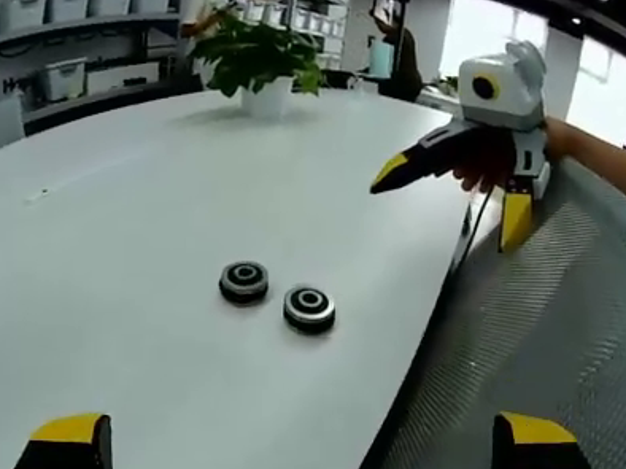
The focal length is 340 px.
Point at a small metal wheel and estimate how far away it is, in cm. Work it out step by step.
Location: (243, 280)
Opposite edges: (220, 282), (267, 282)
Size in the image = 267 - 220 = 47 px
Physical size ≈ 4.1 cm
Depth = focal length * physical size / size in the image = 340 * 4.1 / 47 = 29.7 cm
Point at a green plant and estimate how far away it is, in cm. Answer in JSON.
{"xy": [253, 54], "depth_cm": 74.6}
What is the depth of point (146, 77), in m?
2.090
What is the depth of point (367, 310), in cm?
30.0
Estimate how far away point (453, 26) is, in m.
4.114
